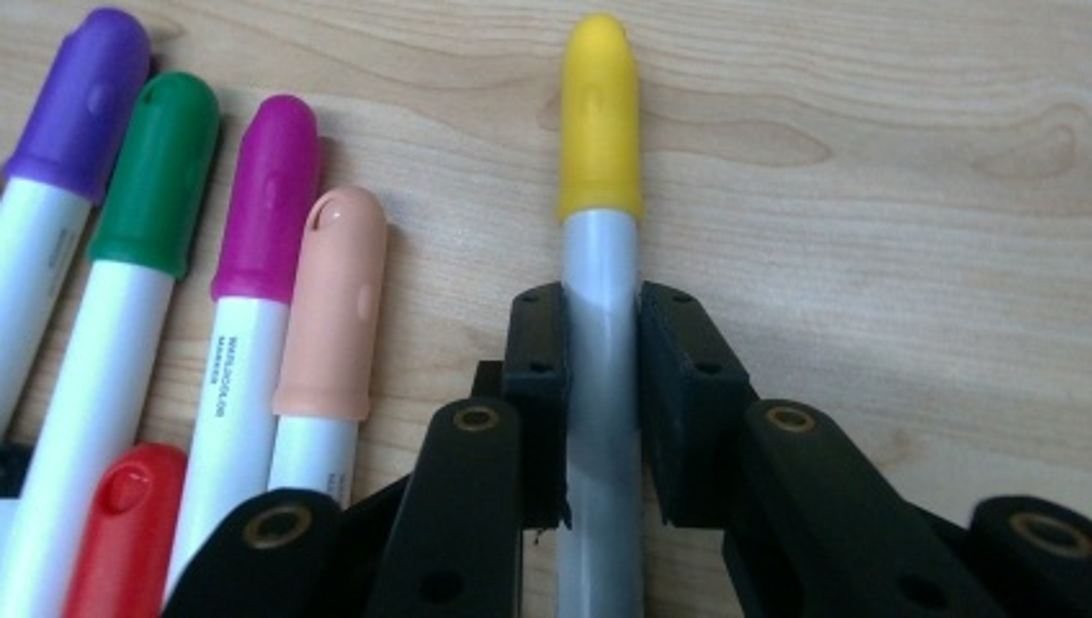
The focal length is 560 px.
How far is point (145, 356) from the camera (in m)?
0.11
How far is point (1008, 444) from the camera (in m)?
0.10
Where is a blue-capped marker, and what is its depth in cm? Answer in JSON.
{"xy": [65, 153], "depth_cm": 12.3}
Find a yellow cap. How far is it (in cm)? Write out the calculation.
Pixel: (601, 140)
Opposite edges: (562, 117), (637, 117)
Apparent size = 637 − 562 = 75 px
Actual size ≈ 1.3 cm
Depth = focal length × actual size / apparent size = 560 × 1.3 / 75 = 9.7 cm
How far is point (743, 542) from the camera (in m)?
0.07
